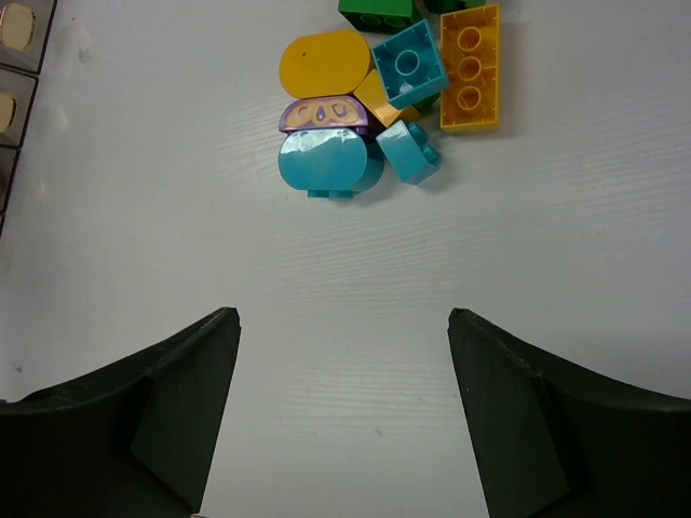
> How far forward is the teal square plastic brick seen at (x=408, y=64), measured from the fingertips along where the gripper points? Tell me briefly.
About 139mm.
> aligned with the purple lego within 22mm?
Yes.
> Is the gripper more to the left than the teal square plastic brick seen at (x=408, y=64) is?
Yes.
